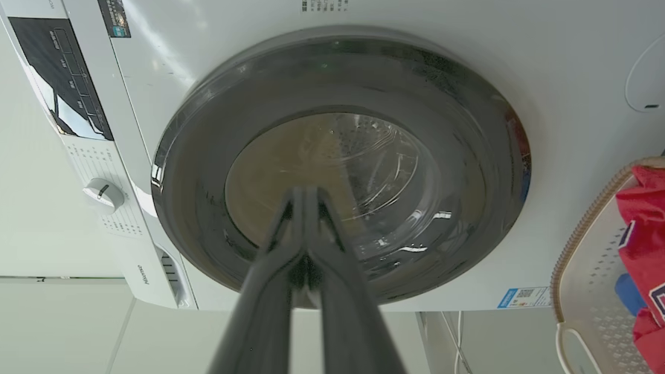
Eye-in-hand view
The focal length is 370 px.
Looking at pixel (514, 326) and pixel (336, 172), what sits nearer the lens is pixel (336, 172).
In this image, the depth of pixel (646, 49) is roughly 42 cm.
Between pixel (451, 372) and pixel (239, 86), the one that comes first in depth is pixel (239, 86).
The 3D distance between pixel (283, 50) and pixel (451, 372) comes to 139 cm.
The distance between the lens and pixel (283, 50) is 34 cm.
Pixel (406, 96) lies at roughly 39 cm from the camera.
